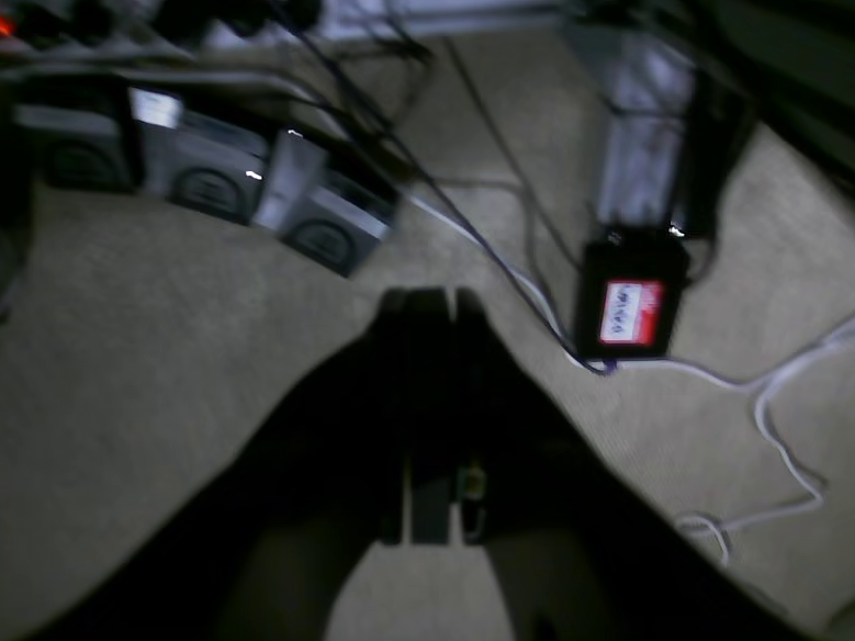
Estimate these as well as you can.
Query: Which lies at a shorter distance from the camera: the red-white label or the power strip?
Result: The power strip
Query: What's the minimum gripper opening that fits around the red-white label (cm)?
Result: Roughly 6.0 cm
